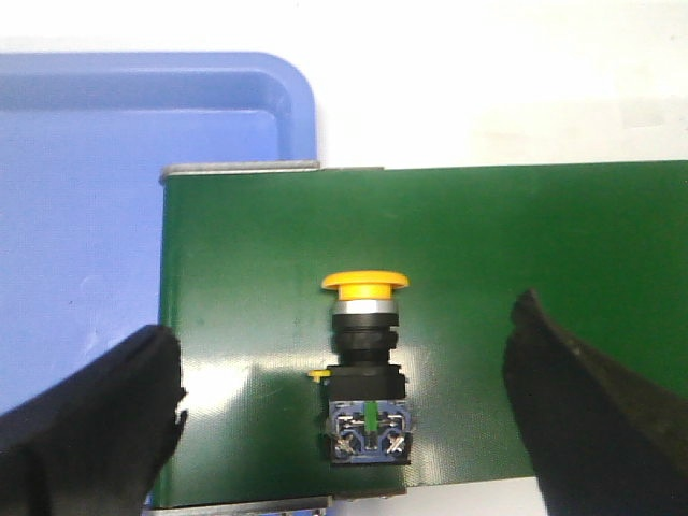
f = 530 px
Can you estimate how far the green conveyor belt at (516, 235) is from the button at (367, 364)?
10.2cm
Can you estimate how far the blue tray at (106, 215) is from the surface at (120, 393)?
25.9cm
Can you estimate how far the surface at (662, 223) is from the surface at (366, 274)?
15.7cm
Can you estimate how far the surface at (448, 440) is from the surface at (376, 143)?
18.8cm
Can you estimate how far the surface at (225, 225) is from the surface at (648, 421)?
21.1cm
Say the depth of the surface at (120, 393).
8.5cm
